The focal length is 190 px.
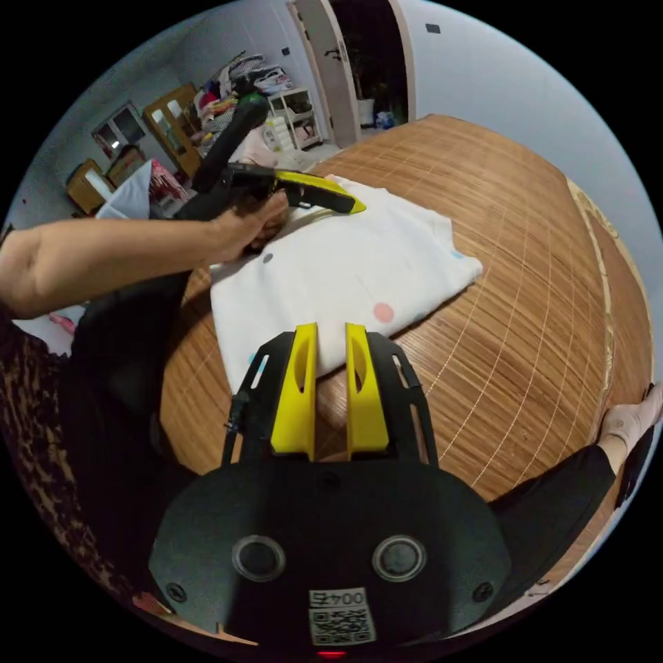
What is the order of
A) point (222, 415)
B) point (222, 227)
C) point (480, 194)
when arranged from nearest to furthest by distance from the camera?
point (222, 227) < point (222, 415) < point (480, 194)

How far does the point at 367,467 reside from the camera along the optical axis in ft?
0.162

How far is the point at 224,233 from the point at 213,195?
0.403 meters

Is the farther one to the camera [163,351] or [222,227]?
[163,351]

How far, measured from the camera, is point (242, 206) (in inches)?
8.47

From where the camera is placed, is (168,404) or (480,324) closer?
(480,324)

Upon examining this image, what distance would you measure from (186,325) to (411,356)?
1.366ft

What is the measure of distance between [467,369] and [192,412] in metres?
0.442

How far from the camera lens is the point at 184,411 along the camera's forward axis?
0.904ft

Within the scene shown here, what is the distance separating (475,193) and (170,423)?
84.6cm

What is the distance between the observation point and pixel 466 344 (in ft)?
0.748

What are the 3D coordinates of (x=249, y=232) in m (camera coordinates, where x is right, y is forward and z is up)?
(-0.120, 0.236, 0.147)

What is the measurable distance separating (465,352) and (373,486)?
247mm

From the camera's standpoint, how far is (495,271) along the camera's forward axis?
0.250 metres

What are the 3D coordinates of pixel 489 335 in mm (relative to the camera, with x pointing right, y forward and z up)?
(223, 224, 0)

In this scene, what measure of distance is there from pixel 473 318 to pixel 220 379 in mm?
400

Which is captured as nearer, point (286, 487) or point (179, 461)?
point (286, 487)

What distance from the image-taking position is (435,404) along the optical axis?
215 millimetres

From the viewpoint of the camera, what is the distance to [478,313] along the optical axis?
23.7 cm

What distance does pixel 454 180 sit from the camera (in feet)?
1.100

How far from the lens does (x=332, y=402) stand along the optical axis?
23.9 centimetres

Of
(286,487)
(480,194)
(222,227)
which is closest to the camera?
(286,487)

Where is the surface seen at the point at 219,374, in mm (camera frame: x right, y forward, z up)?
(-188, 279, -63)
